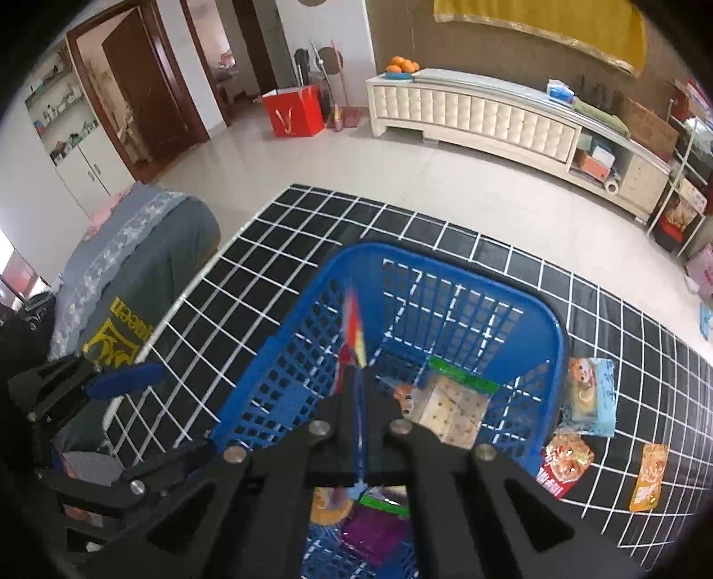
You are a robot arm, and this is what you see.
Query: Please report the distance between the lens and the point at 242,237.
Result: 431 mm
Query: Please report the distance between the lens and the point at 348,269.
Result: 206 mm
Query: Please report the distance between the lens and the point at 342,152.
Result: 1410 mm
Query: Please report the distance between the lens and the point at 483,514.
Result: 47 mm
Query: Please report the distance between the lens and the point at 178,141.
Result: 2179 mm
